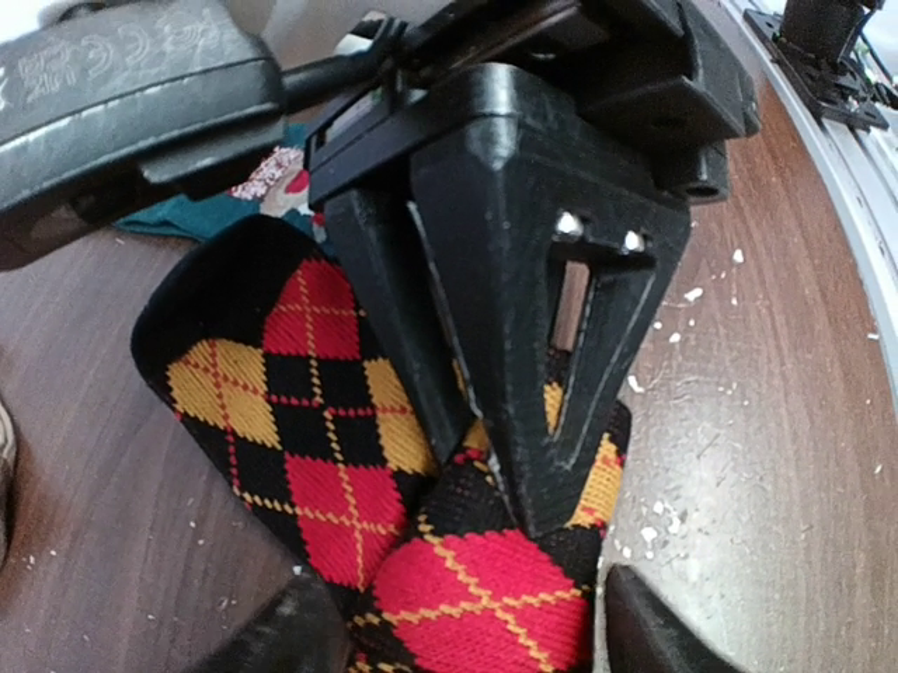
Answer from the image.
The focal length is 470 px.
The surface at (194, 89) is 0.11 metres above the table.
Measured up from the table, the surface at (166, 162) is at 0.11 metres.
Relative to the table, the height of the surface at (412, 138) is 0.09 metres.
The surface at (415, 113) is 0.09 metres above the table.
